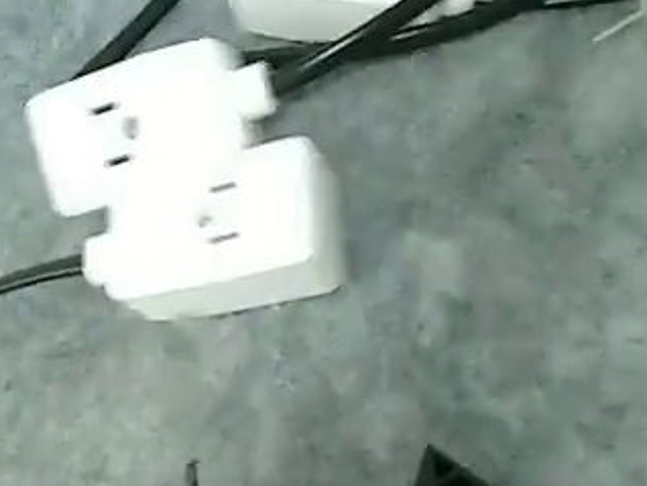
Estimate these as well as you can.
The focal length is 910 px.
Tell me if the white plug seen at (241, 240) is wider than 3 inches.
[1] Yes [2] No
[2] No
